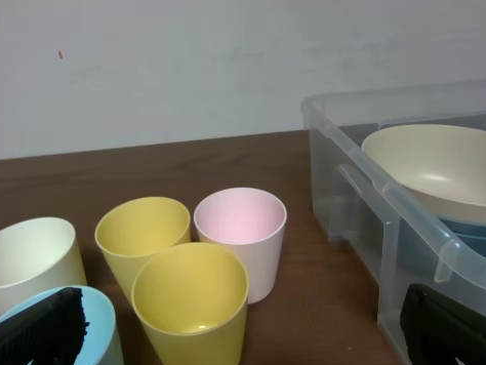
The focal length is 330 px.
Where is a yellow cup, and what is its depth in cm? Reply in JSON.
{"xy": [144, 227], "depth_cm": 31.3}
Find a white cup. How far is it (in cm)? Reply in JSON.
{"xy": [23, 262], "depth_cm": 28.2}
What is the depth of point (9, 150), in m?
0.582
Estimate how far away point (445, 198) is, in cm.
25.0
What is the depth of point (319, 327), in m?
0.277
